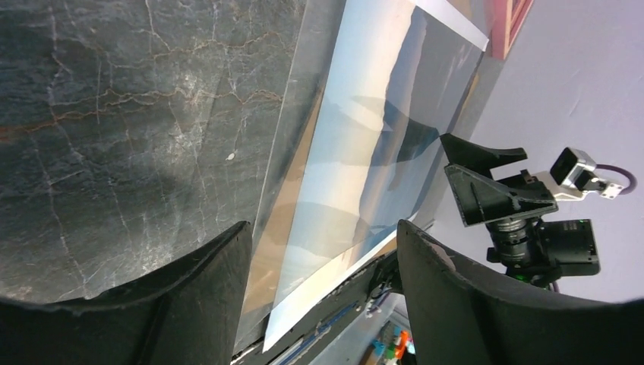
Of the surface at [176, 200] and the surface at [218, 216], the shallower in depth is the surface at [176, 200].
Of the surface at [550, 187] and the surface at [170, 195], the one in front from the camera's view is the surface at [170, 195].
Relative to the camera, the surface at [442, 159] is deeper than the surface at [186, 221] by 41 cm.
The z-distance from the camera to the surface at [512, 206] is 38 cm.
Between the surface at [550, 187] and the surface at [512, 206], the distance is 7 cm.
